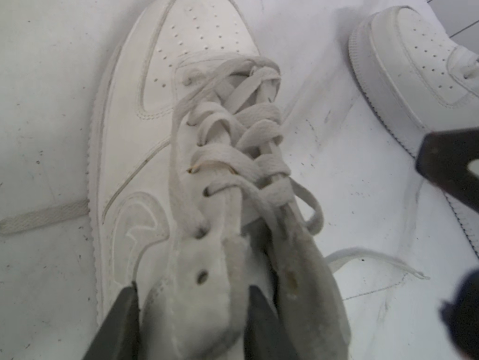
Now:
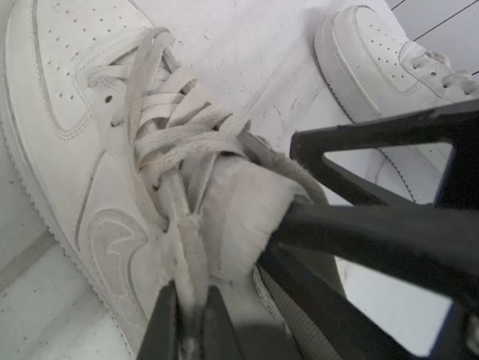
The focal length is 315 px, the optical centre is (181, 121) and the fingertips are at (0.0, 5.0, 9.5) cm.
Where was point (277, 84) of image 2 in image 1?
[309, 96]
